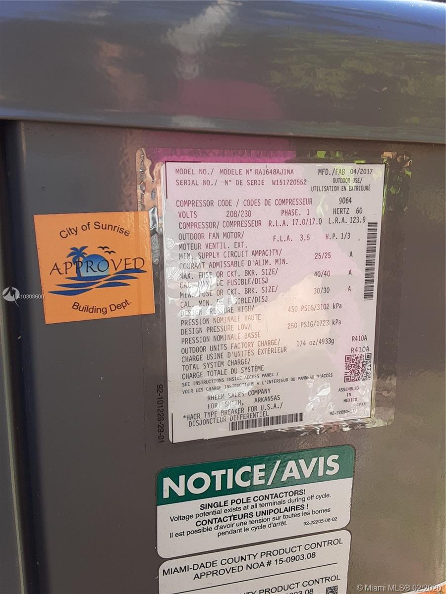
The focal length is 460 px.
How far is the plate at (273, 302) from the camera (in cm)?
21.0
